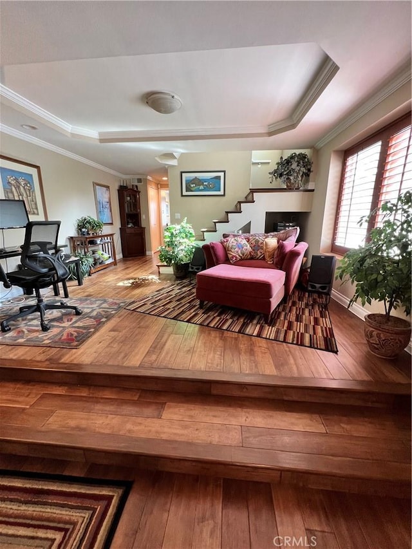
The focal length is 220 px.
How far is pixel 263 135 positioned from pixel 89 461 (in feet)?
13.3

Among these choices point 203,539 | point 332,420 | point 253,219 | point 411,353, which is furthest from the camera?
point 253,219

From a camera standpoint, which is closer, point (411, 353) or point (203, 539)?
point (203, 539)

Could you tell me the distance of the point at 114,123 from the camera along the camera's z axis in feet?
10.3

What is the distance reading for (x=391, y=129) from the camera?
2.21 m

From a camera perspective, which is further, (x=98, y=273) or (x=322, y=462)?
(x=98, y=273)

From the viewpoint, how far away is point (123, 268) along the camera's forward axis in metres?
5.01

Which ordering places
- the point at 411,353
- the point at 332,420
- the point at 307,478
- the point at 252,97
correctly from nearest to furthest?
the point at 307,478
the point at 332,420
the point at 411,353
the point at 252,97

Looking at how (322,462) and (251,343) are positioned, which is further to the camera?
(251,343)

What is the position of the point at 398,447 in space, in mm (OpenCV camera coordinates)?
(1041, 935, 1184)

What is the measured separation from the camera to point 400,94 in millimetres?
1894

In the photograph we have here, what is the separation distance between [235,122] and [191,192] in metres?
2.16

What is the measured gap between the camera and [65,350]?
6.03 feet

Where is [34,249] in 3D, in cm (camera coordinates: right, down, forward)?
(-170, -25, 217)

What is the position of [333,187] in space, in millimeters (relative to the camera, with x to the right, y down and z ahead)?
(1867, -1276, 3219)

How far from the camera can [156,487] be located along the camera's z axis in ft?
3.62

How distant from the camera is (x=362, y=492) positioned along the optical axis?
108cm

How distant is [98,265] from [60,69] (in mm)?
3353

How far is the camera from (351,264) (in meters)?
1.68

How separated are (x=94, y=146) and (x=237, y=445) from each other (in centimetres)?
443

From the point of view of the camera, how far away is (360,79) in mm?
1883

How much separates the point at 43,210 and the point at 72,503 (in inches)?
159

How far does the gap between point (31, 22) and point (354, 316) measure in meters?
3.55
